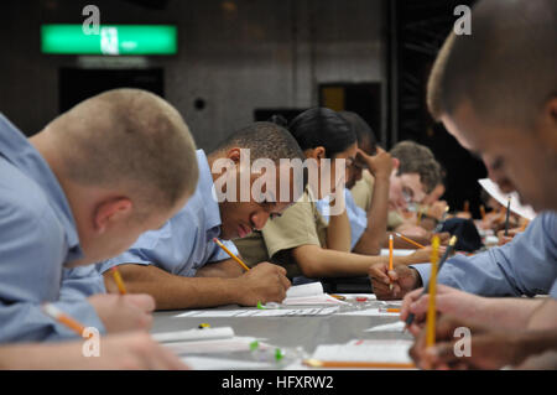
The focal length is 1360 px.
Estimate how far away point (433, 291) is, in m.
1.909
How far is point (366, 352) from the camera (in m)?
2.083
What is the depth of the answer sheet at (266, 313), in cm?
237.3
